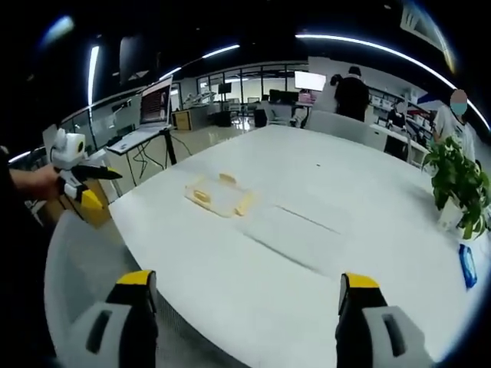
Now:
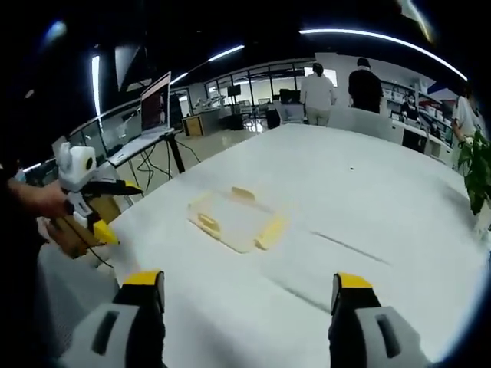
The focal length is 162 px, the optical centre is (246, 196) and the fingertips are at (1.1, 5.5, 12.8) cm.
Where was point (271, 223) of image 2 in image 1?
[246, 199]
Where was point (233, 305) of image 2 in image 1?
[218, 250]
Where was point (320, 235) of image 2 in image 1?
[282, 208]
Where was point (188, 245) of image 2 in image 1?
[185, 213]
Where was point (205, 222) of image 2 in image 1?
[198, 196]
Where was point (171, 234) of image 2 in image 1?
[171, 206]
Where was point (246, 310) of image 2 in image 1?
[227, 254]
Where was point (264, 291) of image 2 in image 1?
[240, 242]
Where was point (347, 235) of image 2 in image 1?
[305, 210]
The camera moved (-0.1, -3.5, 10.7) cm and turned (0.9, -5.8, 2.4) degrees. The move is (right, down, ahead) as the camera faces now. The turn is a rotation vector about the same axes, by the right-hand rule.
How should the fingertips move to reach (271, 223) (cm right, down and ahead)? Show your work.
Match in image 1: (246, 199)
Lens distortion: small
Without the rotation = (246, 199) rotated by (-0.9, 5.8, -2.4) degrees = (263, 201)
Parallax in y = 201 - 223 = -22 px
Pixels from centre = 201 - 196 = 5 px
Depth = (focal length * move down - pixels from centre * move ahead) / parallax = (162 * (-3.5) - 5 * 10.7) / (-22) = (-567 - 53.5) / (-22) = -620.5 / (-22) = 28.2 cm
Right of the camera = (x - centre x) * depth / focal length = (271 - 246) * 28.2 / 162 = 4.4 cm
Down from the camera = (y - centre y) * depth / focal length = (223 - 196) * 28.2 / 162 = 4.7 cm
Offset = (right, down, depth) - fingertips = (4.4, 4.7, 28.2) - (1.1, 5.5, 12.8) = (3.3, -0.8, 15.4) cm
Would the fingertips close on that exact spot? no
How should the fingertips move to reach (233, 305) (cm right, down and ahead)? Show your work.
Match in image 1: (218, 250)
Lens distortion: too large to triangulate
Estimated depth: about 17.2 cm
Right of the camera: about -1.6 cm
Down from the camera: about 13.8 cm
Offset = (right, down, depth) - fingertips = (-1.6, 13.8, 17.2) - (1.1, 5.5, 12.8) = (-2.7, 8.3, 4.4) cm
Would the fingertips close on that exact spot? no
